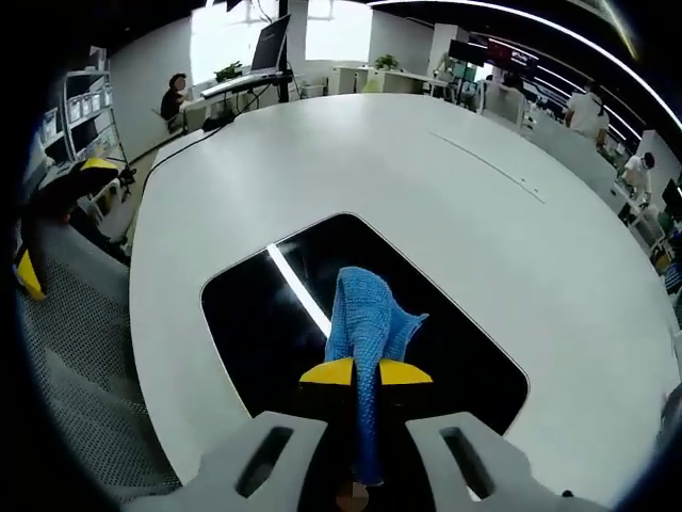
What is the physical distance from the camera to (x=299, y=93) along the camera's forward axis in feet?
11.434

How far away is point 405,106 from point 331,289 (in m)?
0.713

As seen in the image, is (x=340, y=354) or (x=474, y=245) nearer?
(x=340, y=354)

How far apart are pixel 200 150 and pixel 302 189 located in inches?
12.18

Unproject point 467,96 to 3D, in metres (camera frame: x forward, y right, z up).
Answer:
(2.685, 1.891, 2.724)

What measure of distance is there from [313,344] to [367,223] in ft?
0.384

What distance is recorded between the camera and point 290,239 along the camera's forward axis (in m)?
0.186

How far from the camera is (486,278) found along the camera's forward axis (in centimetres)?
17.4

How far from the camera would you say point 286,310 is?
0.144 m

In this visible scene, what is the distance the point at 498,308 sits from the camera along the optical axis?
155 mm

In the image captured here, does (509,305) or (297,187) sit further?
(297,187)

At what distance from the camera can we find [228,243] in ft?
0.605

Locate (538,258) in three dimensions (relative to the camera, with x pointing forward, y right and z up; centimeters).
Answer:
(19.6, 21.3, 0.0)

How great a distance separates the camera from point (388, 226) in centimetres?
20.7

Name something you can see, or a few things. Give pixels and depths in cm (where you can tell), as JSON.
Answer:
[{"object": "dark rectangular mirror", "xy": [266, 320]}, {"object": "grey mesh chair", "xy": [75, 352]}, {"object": "blue cleaning cloth", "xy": [368, 315], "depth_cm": 11.7}, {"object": "white table", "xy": [448, 192], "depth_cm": 25.8}]

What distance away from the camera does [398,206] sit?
229 millimetres

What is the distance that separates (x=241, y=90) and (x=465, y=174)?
2.473 feet

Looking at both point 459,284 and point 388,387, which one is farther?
point 459,284
